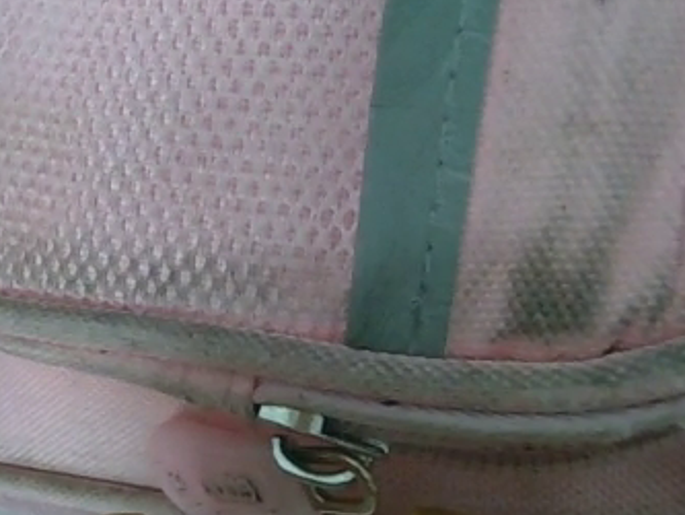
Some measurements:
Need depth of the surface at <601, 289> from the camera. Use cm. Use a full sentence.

The estimated depth of the surface at <601, 289> from the camera is 8 centimetres.

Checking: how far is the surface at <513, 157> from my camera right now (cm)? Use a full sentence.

Judging by eye, the surface at <513, 157> is 8 centimetres from the camera.

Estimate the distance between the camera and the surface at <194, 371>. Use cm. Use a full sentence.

The surface at <194, 371> sits 9 centimetres from the camera.

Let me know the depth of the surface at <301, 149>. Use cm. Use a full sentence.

From where the picture was taken, the surface at <301, 149> is about 8 centimetres away.

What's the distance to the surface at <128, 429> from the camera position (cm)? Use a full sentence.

The camera sees the surface at <128, 429> at a depth of 10 centimetres.

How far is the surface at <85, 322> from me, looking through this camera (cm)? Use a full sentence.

The surface at <85, 322> sits 9 centimetres from the camera.

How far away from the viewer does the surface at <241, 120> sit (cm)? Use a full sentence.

In camera coordinates, the surface at <241, 120> has a depth of 8 centimetres.

